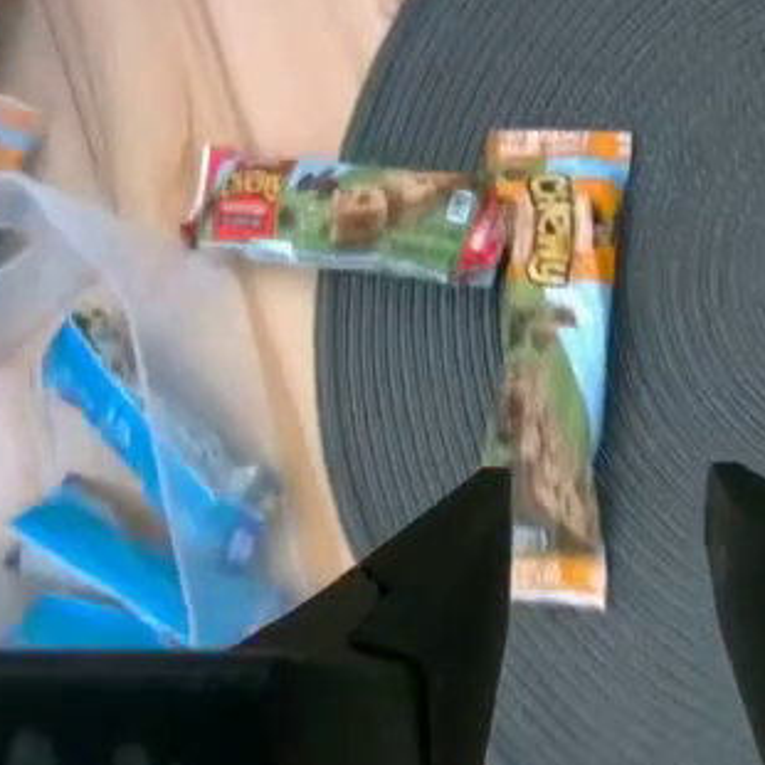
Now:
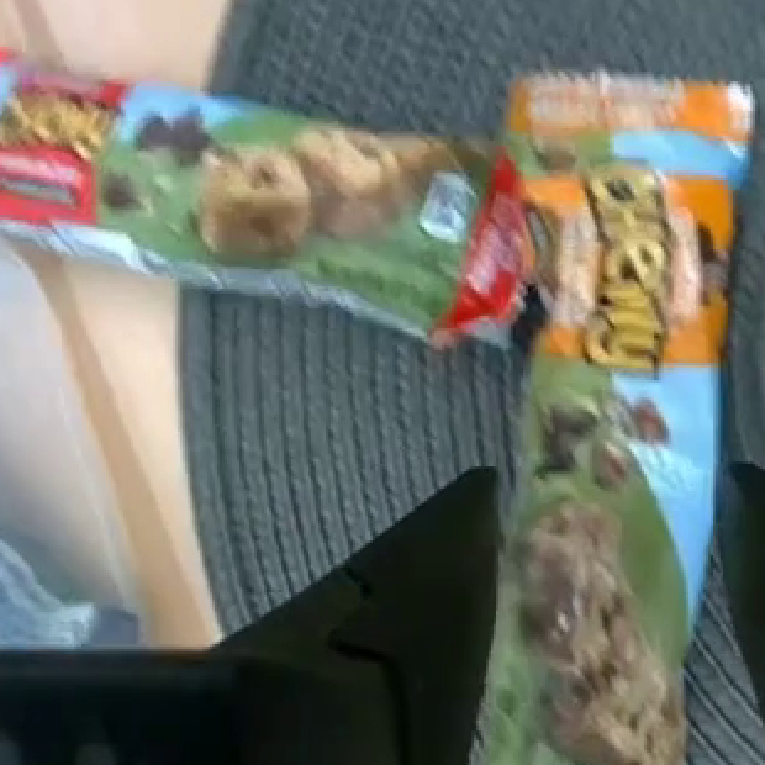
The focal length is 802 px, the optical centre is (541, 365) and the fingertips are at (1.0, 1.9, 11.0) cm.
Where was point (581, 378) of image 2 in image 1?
[527, 291]
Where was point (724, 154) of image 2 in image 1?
[610, 167]
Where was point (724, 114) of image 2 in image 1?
[612, 147]
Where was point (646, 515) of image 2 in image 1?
[561, 365]
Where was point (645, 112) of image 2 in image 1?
[566, 147]
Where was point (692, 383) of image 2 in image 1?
[588, 290]
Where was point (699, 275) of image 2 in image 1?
[591, 229]
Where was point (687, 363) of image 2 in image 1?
[586, 279]
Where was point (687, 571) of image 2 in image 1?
[587, 399]
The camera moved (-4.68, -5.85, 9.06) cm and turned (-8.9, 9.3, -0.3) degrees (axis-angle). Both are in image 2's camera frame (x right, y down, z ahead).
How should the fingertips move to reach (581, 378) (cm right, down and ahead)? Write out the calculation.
In image 1: (527, 291)
Lens distortion: small
Without the rotation = (527, 291) rotated by (8.9, -9.3, 0.3) degrees = (394, 159)
Parallax in y = 159 - 378 = -219 px
Pixels from centre = 159 - 365 = -206 px
Depth = (focal length × move down - pixels from centre × move ahead) / parallax = (802 × (-5.85) - (-206) × 9.06) / (-219) = (-4691.7 - (-1866.36)) / (-219) = -2825.34 / (-219) = 12.9 cm
Right of the camera = (x - centre x) × depth / focal length = (581 - 541) × 12.9 / 802 = 0.6 cm
Down from the camera = (y - centre y) × depth / focal length = (378 - 365) × 12.9 / 802 = 0.2 cm
From the fingertips = (right, down, depth) - fingertips = (0.6, 0.2, 12.9) - (1.0, 1.9, 11.0) = (-0.4, -1.7, 1.9) cm
Is that point where the fingertips would close? no
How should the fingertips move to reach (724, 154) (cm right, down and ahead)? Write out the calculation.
In image 1: (610, 167)
Lens distortion: small
Without the rotation = (610, 167) rotated by (8.9, -9.3, 0.3) degrees = (481, 28)
Parallax in x = 481 - 724 = -243 px
Pixels from centre = 481 - 541 = -60 px
Depth = (focal length × move right - pixels from centre × move ahead) / parallax = (802 × (-4.68) - (-60) × 9.06) / (-243) = (-3753.36 - (-543.6)) / (-243) = -3209.76 / (-243) = 13.2 cm
Right of the camera = (x - centre x) × depth / focal length = (724 - 541) × 13.2 / 802 = 3.0 cm
Down from the camera = (y - centre y) × depth / focal length = (154 - 365) × 13.2 / 802 = -3.5 cm
From the fingertips = (right, down, depth) - fingertips = (3.0, -3.5, 13.2) - (1.0, 1.9, 11.0) = (2.0, -5.4, 2.2) cm
Is that point where the fingertips would close? no
